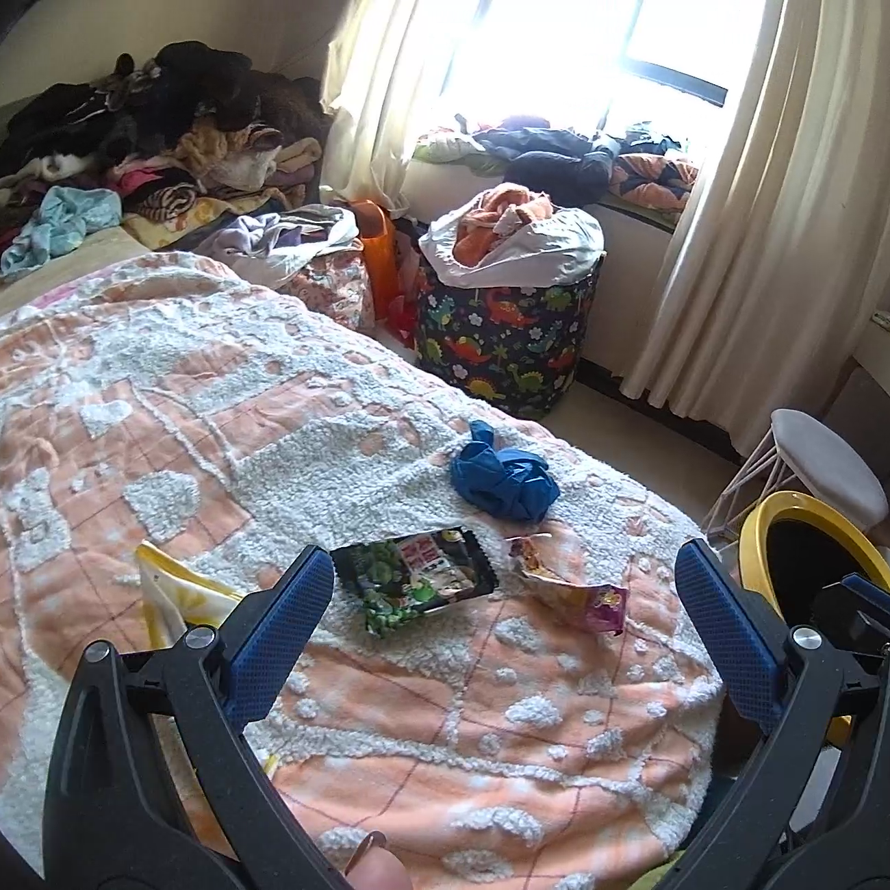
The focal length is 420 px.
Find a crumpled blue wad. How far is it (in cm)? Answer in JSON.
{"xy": [503, 480], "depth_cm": 26.5}
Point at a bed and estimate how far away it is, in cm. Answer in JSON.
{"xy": [157, 425], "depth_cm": 22.8}
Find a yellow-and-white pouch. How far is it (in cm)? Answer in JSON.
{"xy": [171, 596], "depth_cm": 12.5}
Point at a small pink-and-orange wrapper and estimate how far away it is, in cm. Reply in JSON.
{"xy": [568, 593], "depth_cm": 21.2}
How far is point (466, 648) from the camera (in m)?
0.19
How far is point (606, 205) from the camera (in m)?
1.19
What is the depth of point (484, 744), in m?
0.15
